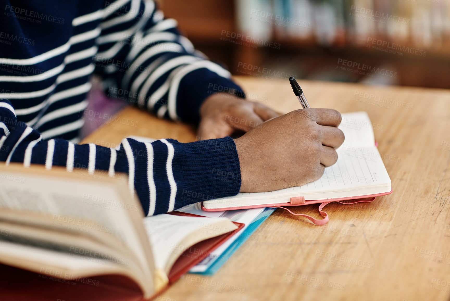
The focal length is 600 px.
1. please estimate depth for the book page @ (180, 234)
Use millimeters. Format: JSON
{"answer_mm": 557}
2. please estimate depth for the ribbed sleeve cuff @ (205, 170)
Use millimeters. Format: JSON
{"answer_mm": 625}
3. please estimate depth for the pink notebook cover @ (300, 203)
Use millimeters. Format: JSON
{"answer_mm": 626}
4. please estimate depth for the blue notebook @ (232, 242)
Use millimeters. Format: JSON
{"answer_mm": 581}
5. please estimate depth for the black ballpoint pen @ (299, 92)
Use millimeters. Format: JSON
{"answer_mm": 675}
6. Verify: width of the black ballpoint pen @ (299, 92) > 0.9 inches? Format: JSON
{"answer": false}
